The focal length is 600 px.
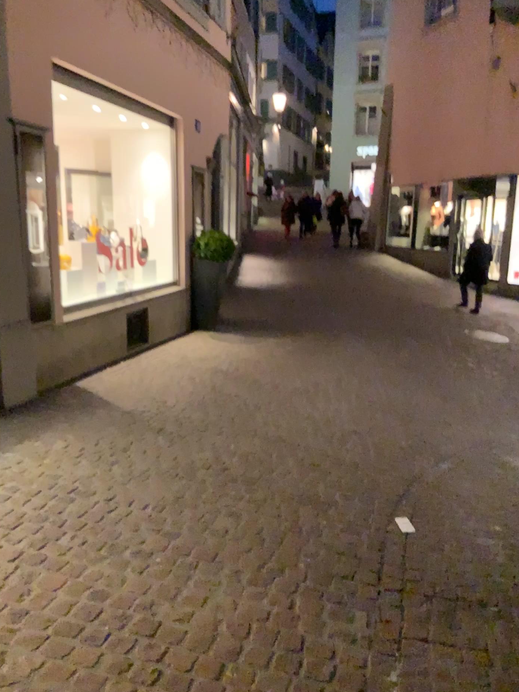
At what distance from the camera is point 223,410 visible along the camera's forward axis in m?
4.88

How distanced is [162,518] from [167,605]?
0.71 meters

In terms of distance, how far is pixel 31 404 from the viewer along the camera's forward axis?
14.6 ft

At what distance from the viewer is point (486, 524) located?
320 centimetres

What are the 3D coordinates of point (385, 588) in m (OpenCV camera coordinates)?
(0.52, 1.01, 2.49)

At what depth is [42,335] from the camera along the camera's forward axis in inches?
182

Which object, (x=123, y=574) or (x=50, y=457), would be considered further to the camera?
(x=50, y=457)

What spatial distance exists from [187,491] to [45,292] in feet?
7.39

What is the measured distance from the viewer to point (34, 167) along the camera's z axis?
446 centimetres

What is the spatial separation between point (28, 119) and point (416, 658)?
425 centimetres

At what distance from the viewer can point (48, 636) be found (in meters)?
2.02

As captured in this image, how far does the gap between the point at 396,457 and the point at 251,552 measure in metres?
1.89

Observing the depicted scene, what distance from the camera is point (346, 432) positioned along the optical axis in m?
4.71

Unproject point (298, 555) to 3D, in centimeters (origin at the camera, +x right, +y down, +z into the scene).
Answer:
(18, 94, 270)

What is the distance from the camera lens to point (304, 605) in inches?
91.6

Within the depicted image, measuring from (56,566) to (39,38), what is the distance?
3.98 m

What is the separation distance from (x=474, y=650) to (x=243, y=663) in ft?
2.71

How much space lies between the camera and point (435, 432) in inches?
196

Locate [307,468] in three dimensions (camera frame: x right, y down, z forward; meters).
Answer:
(0.31, 0.79, 3.85)
